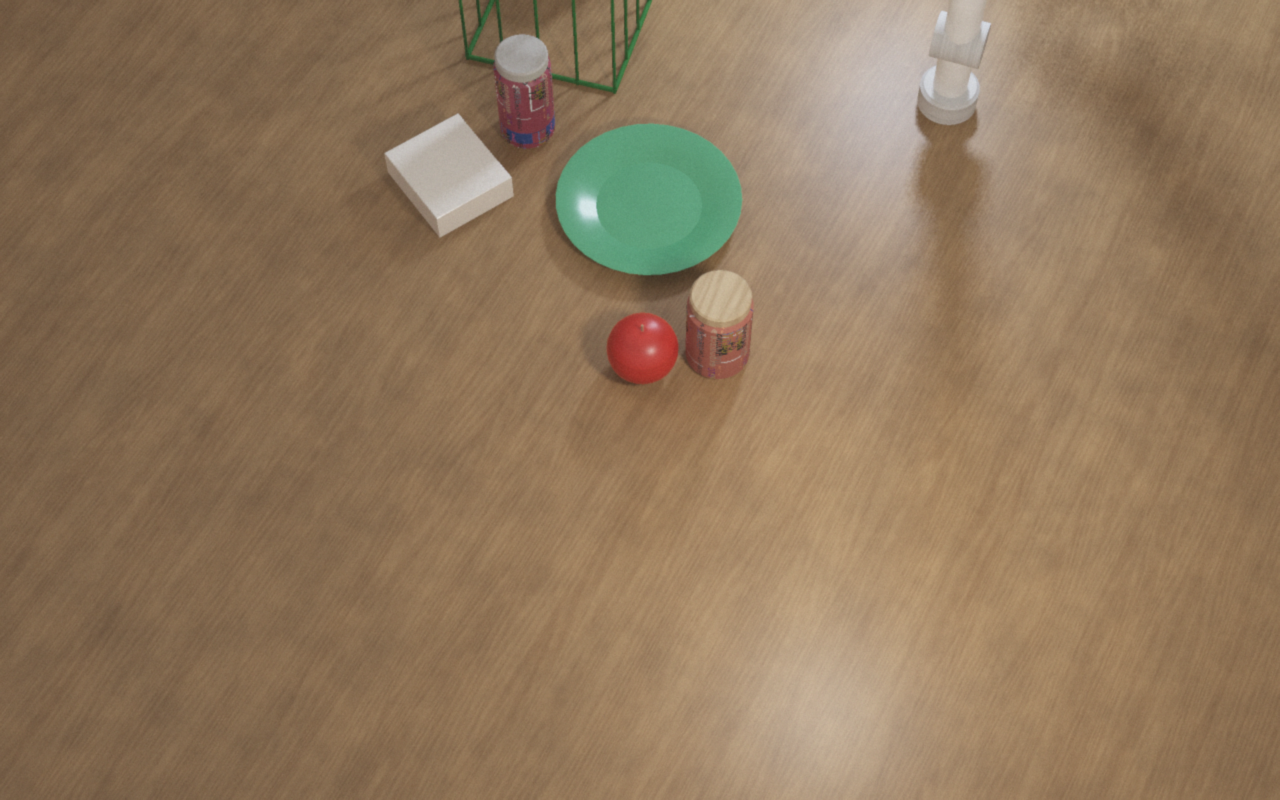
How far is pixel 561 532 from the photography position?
190.5cm

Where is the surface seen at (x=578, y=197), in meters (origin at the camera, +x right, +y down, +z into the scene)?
(-0.069, -0.228, 2.102)

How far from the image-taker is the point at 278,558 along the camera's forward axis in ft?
6.206

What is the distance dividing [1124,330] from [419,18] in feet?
2.976

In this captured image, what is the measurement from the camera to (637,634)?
1848 mm

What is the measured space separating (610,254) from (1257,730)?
83.0 centimetres

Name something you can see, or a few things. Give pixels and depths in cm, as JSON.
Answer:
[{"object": "plate", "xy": [648, 199], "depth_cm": 210.9}]

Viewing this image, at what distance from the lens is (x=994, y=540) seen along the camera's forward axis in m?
1.898

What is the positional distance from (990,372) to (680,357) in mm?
331

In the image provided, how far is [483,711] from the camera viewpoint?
1809mm

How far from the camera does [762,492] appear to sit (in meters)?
1.926

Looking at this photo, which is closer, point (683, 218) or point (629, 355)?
point (629, 355)

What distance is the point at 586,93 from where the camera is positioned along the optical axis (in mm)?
2191

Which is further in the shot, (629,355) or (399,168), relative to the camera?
(399,168)

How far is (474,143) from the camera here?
210.9cm

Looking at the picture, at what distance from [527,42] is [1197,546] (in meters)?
0.891

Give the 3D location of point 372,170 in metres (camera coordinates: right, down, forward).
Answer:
(-0.306, -0.262, 2.137)
